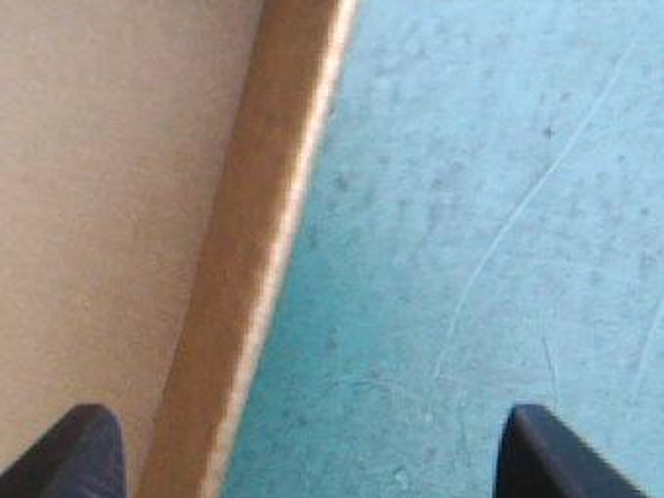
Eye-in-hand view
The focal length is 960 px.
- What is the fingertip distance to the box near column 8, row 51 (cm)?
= 13.9
